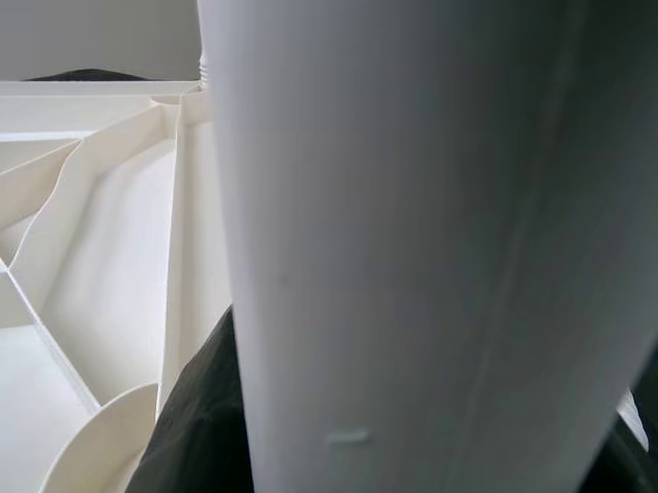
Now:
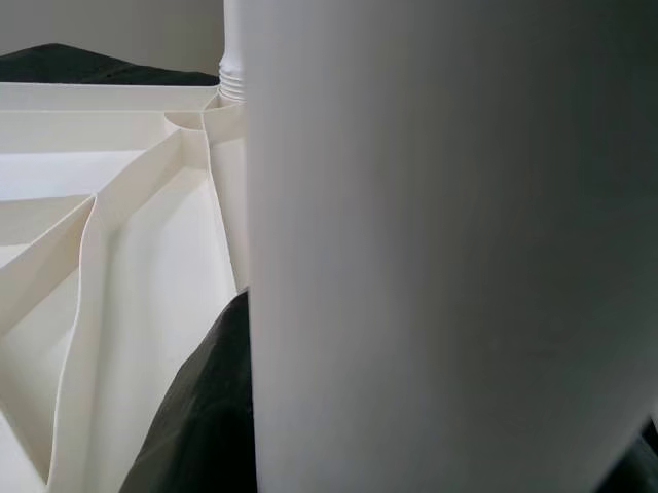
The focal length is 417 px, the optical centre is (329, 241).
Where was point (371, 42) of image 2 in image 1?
out of view
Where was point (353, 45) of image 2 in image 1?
out of view
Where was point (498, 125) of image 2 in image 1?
out of view
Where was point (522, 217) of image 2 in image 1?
out of view
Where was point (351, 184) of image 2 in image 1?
out of view
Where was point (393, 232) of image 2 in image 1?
out of view
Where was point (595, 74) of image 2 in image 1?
out of view
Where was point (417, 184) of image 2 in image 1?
out of view
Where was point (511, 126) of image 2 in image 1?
out of view
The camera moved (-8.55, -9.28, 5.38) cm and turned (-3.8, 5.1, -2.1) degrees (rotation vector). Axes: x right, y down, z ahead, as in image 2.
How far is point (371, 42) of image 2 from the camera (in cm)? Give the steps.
In image 1: out of view, so can't triangulate
Estimated depth ≈ 6.3 cm
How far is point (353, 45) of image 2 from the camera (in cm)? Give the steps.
In image 1: out of view, so can't triangulate
Estimated depth ≈ 6.7 cm
